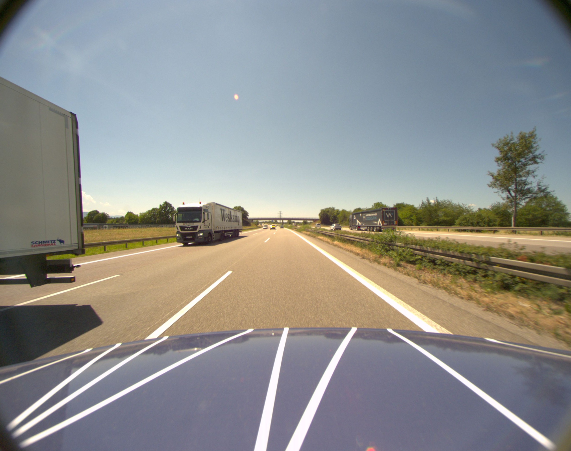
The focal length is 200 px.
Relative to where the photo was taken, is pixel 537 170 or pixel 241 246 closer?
pixel 241 246

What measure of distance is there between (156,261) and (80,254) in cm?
629

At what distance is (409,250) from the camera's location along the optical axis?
692cm

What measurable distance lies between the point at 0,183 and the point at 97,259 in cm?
1078

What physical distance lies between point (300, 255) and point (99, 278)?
8170mm

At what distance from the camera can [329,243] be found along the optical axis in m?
16.1

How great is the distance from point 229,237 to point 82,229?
2512 cm

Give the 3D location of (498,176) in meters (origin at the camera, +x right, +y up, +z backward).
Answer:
(25.95, 6.30, -24.58)

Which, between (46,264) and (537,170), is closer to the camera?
(46,264)

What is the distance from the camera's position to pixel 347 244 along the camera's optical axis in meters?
14.2

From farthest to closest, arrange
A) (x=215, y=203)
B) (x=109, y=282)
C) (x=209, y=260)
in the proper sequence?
(x=215, y=203) > (x=209, y=260) > (x=109, y=282)

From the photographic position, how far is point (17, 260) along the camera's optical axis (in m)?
3.34

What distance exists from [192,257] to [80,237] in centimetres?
680

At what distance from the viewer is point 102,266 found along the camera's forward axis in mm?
9508

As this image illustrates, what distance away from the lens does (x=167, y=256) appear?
12.0 m

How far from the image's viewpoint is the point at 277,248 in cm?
1395

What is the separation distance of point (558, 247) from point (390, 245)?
1166 cm

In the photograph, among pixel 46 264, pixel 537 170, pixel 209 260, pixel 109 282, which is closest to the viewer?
pixel 46 264

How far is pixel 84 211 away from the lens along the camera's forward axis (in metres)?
4.43

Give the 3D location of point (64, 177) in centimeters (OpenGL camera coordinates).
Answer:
(-450, 103, -406)

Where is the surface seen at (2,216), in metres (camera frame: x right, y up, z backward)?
(-4.53, 0.18, -3.19)

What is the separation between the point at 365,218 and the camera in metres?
38.9

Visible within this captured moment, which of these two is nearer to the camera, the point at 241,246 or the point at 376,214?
the point at 241,246
